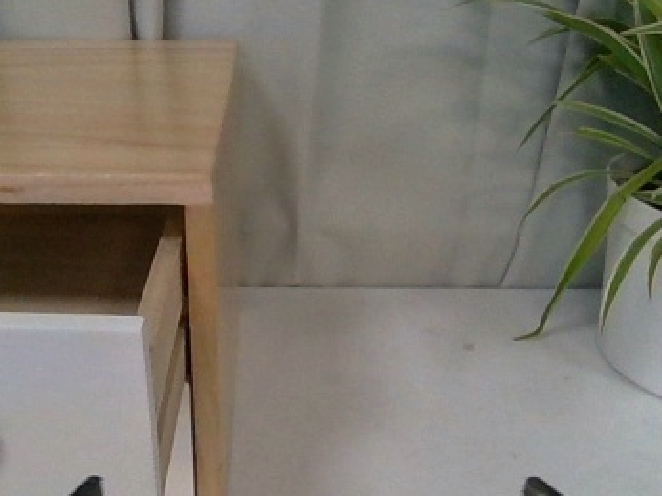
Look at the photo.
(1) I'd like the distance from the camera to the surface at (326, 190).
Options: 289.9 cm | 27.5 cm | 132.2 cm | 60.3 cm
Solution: 60.3 cm
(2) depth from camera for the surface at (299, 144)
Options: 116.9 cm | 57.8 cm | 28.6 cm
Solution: 57.8 cm
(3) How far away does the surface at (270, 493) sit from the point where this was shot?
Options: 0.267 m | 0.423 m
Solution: 0.423 m
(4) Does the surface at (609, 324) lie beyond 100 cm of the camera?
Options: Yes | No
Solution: No
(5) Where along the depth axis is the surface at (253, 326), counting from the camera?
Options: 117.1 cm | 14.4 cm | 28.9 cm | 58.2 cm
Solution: 58.2 cm
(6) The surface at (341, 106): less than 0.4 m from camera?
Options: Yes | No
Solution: No
